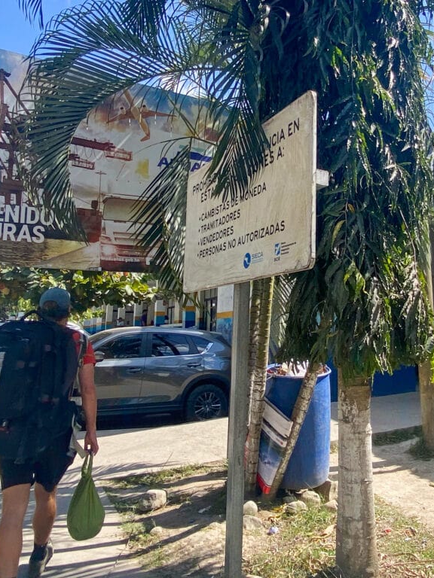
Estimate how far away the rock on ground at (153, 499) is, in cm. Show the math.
Endpoints: (136, 504), (167, 496)
True span ≈ 27.9 cm
Span in pixels = √((167 - 136)² + (504 - 496)²) = 32 px
Focal length ≈ 540 px
Depth = focal length × true span / span in pixels = 540 × 27.9 / 32 = 470.8 cm
